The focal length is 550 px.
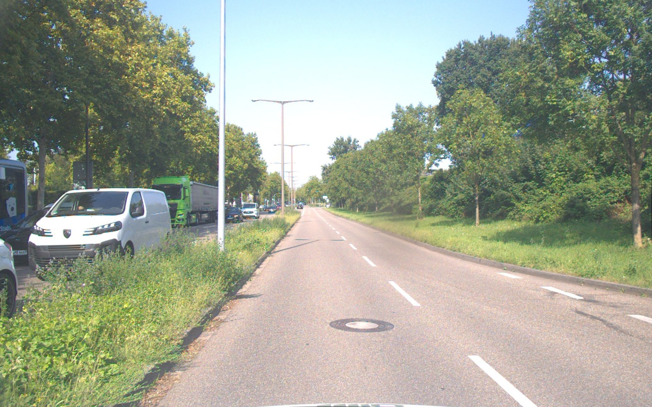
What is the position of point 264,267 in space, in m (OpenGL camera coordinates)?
(-1.79, -1.71, -14.61)

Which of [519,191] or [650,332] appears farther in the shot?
[519,191]

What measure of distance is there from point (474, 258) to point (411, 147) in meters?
30.1

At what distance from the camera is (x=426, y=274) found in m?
13.6

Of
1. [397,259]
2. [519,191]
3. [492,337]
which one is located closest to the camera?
[492,337]

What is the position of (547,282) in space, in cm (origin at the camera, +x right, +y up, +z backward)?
(496, -179, -1258)

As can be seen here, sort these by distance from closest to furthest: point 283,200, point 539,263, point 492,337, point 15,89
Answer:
point 492,337
point 539,263
point 15,89
point 283,200

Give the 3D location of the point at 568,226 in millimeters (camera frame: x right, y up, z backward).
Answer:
(10277, -1088, -23707)

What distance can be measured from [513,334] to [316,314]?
2.81 meters

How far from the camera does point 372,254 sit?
19.2 metres

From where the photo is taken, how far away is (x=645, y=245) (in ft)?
50.3

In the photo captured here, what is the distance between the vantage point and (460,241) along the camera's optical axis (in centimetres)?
2014

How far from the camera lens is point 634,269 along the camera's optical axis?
37.5 ft

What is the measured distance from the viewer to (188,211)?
42.8m

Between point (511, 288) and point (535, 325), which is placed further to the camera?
point (511, 288)

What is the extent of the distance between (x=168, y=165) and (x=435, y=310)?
44432 mm

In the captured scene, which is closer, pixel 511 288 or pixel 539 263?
pixel 511 288

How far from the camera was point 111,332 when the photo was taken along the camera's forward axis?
530 cm

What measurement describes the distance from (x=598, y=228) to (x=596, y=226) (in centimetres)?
139

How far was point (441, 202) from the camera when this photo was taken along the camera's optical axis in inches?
2015

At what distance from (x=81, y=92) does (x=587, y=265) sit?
26.2 meters

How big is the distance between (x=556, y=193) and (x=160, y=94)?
20863 millimetres

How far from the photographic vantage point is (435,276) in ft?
43.1
